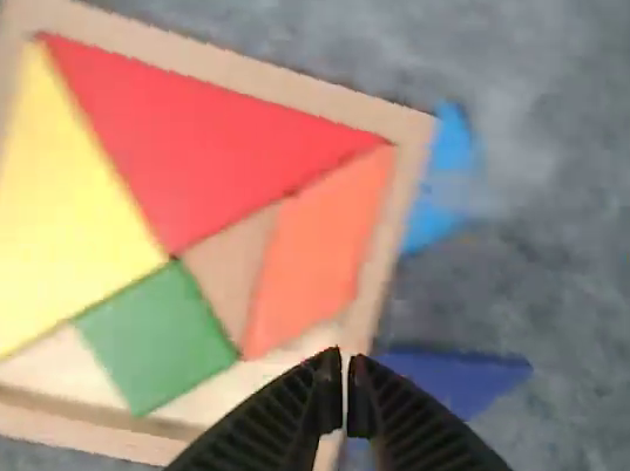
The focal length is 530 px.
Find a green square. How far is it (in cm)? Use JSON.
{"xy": [153, 333], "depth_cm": 15.4}
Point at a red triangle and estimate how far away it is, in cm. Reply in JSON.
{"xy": [200, 148], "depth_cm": 15.0}
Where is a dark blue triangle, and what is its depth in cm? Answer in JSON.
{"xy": [459, 377], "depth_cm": 16.8}
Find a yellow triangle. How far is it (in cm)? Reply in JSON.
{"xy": [59, 234], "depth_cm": 15.1}
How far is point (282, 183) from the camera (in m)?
0.153
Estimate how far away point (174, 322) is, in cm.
15.4
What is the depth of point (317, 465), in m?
0.166
